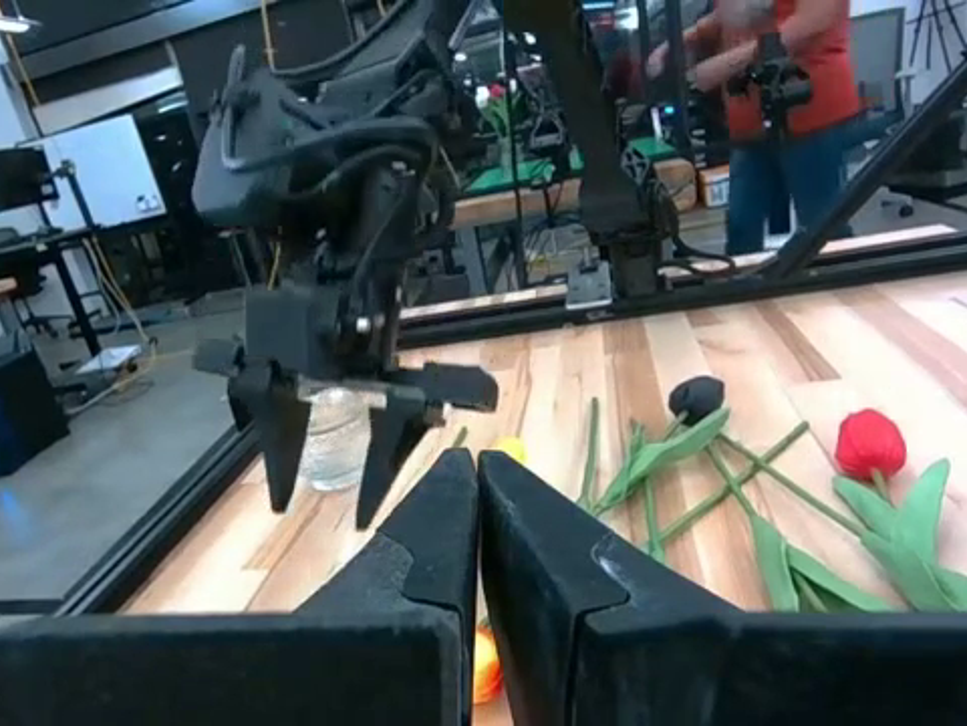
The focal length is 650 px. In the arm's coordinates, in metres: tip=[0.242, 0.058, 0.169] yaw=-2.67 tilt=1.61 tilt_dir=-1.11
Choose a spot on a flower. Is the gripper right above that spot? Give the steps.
Flower: pixel (871, 440)
Spot straight below the gripper: below the image
Offset right in the image ≈ 0.224 m
Offset up in the image ≈ 0.241 m
Image right, in the arm's axes = (cos(yaw), sin(yaw)) = (cos(-2.67), sin(-2.67)) = (-0.891, -0.454)
Image up, in the arm's axes = (-sin(yaw), cos(yaw)) = (0.454, -0.891)
Move = offset right × image right + offset up × image up = 0.224 × (-0.891, -0.454) + 0.241 × (0.454, -0.891) = (-0.090, -0.316) m
Goal = tip + move = (0.242, 0.058) + (-0.090, -0.316) = (0.152, -0.258) m
Distance to move = √((-0.090)² + (-0.316)²) = 0.329 m
Lined up (within 0.02 m)? 0.329 ≥ 0.02, so no
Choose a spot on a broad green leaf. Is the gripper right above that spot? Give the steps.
Broad green leaf: pixel (919, 511)
Spot straight below the gripper: below the image
Offset right in the image ≈ 0.209 m
Offset up in the image ≈ 0.184 m
Image right, in the arm's axes = (cos(yaw), sin(yaw)) = (cos(-2.67), sin(-2.67)) = (-0.891, -0.454)
Image up, in the arm's axes = (-sin(yaw), cos(yaw)) = (0.454, -0.891)
Move = offset right × image right + offset up × image up = 0.209 × (-0.891, -0.454) + 0.184 × (0.454, -0.891) = (-0.103, -0.259) m
Goal = tip + move = (0.242, 0.058) + (-0.103, -0.259) = (0.139, -0.201) m
Distance to move = √((-0.103)² + (-0.259)²) = 0.279 m
Lined up (within 0.02 m)? 0.279 ≥ 0.02, so no
